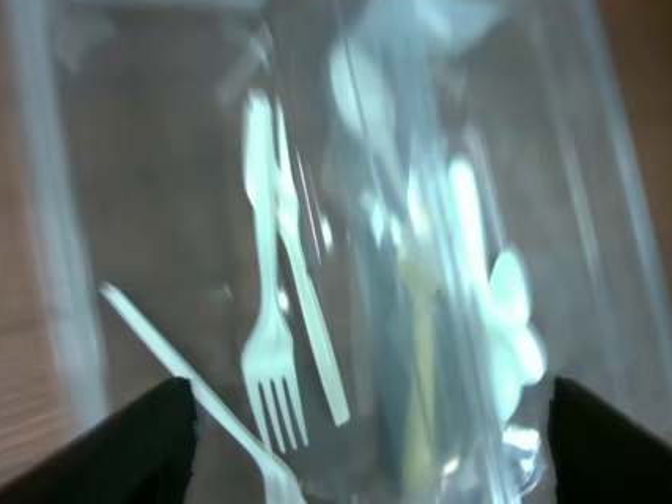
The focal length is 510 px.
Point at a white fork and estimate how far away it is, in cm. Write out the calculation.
Location: (266, 361)
Edge pixels: (244, 118), (279, 450)
Apparent size = √((279 - 244)² + (450 - 118)²) = 334 px
Actual size ≈ 16.6 cm
Depth = focal length · actual size / apparent size = 510 · 16.6 / 334 = 25.3 cm
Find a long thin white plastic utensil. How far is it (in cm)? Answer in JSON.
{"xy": [280, 479], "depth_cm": 24.4}
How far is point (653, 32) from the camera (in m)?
0.474
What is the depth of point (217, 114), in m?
0.257
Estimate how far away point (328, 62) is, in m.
0.291
